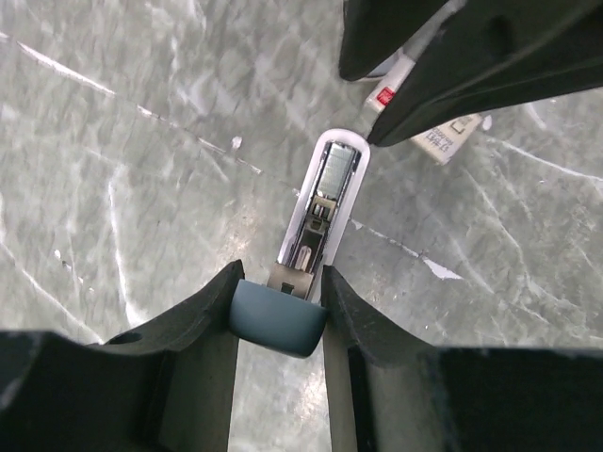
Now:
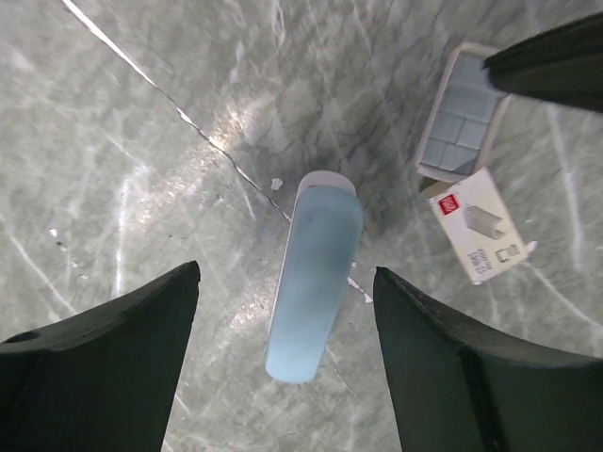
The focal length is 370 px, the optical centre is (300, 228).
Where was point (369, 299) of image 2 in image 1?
[359, 226]
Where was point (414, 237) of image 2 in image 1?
[375, 150]
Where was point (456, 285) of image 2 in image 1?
[436, 183]
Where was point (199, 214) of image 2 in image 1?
[179, 192]
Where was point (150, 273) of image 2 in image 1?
[149, 265]
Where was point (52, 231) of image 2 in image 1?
[56, 252]
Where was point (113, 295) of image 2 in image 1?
[121, 299]
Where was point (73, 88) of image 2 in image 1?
[52, 118]
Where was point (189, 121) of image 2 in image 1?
[150, 113]
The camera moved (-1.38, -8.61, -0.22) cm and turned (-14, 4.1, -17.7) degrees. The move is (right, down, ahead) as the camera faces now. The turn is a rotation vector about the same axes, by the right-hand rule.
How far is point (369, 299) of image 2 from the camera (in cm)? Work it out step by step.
In image 1: (359, 226)
Lens distortion: small
Without the rotation = (359, 226) rotated by (14, -4.1, 17.7) degrees = (345, 150)
Parallax in y = 150 - 299 = -149 px
Pixels from centre = 150 - 228 = -78 px
Depth = (focal length * move down - pixels from centre * move ahead) / parallax = (370 * (-8.61) - (-78) * (-0.22)) / (-149) = (-3185.7 - 17.16) / (-149) = -3202.86 / (-149) = 21.5 cm
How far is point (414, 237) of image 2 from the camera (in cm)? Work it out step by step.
In image 1: (375, 150)
Lens distortion: small
Without the rotation = (375, 150) rotated by (14, -4.1, 17.7) degrees = (389, 77)
Parallax in y = 77 - 237 = -160 px
Pixels from centre = 77 - 228 = -151 px
Depth = (focal length * move down - pixels from centre * move ahead) / parallax = (370 * (-8.61) - (-151) * (-0.22)) / (-160) = (-3185.7 - 33.22) / (-160) = -3218.92 / (-160) = 20.1 cm
